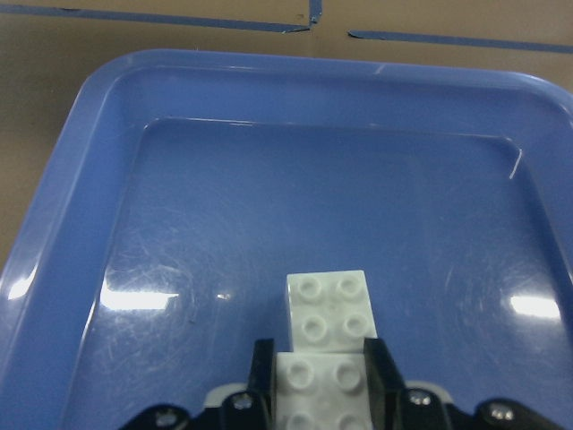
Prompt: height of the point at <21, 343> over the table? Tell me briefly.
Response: Measured up from the table, the point at <21, 343> is at 28 millimeters.

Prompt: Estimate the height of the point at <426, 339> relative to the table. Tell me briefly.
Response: The point at <426, 339> is 0 millimeters above the table.

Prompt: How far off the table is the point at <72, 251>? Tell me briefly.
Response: Measured up from the table, the point at <72, 251> is at 20 millimeters.

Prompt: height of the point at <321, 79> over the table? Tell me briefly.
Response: The point at <321, 79> is 30 millimeters above the table.

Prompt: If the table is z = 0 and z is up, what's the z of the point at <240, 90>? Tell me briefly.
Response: The point at <240, 90> is 21 millimeters above the table.

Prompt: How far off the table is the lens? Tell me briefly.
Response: The lens's height over the table is 174 millimeters.

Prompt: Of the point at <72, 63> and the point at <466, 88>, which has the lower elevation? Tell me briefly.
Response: Of the point at <72, 63> and the point at <466, 88>, the point at <72, 63> is lower.

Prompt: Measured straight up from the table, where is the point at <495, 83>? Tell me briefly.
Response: The point at <495, 83> is 32 millimeters above the table.

